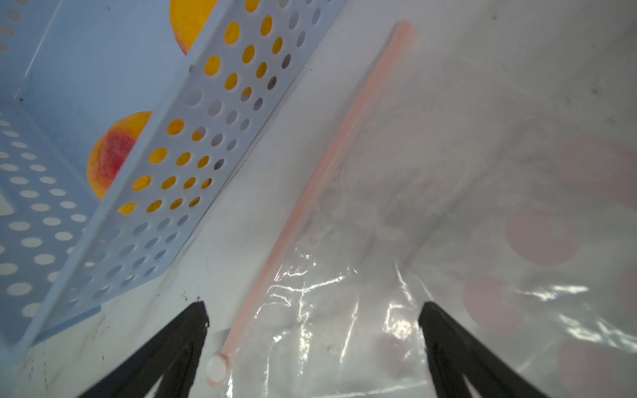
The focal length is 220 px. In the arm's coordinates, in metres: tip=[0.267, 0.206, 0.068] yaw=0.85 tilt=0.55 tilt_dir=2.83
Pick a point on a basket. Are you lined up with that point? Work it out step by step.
Basket: pixel (78, 252)
Going straight down, the gripper lands at: (332, 275)
Gap right in the picture ≈ -0.093 m
Gap up in the picture ≈ 0.026 m
Picture right, in the arm's axes = (cos(yaw), sin(yaw)) = (cos(0.85), sin(0.85)) = (0.660, 0.751)
Picture up, in the arm's axes = (-sin(yaw), cos(yaw)) = (-0.751, 0.660)
Move = gap right * picture right + gap up * picture up = -0.093 * (0.660, 0.751) + 0.026 * (-0.751, 0.660) = (-0.081, -0.053) m
Target = tip + move = (0.267, 0.206) + (-0.081, -0.053) = (0.186, 0.153) m
Length of the move = sqrt((-0.081)^2 + (-0.053)^2) = 0.097 m
Lined up (within 0.02 m)? 0.097 >= 0.02, so no
